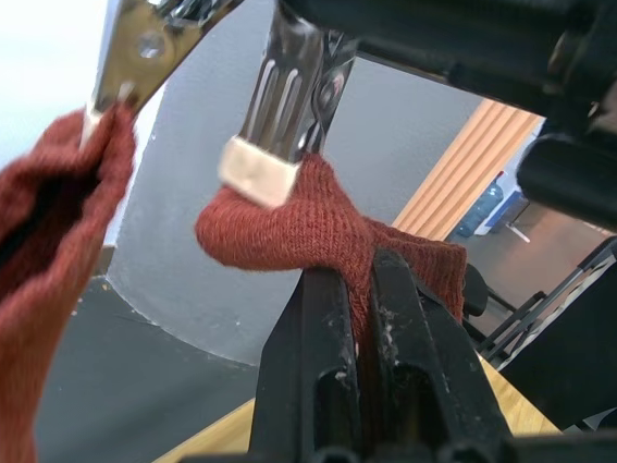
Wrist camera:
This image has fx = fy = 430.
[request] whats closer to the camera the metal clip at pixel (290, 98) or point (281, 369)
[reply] point (281, 369)
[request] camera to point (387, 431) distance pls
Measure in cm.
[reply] approximately 6.0 cm
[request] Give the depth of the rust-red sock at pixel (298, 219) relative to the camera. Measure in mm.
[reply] approximately 90 mm
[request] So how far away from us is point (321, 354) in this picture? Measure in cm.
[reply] approximately 6.4 cm
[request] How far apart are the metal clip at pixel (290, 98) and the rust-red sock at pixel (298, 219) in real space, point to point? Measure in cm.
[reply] approximately 2.9 cm
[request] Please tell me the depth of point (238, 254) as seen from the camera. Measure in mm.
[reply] approximately 94 mm
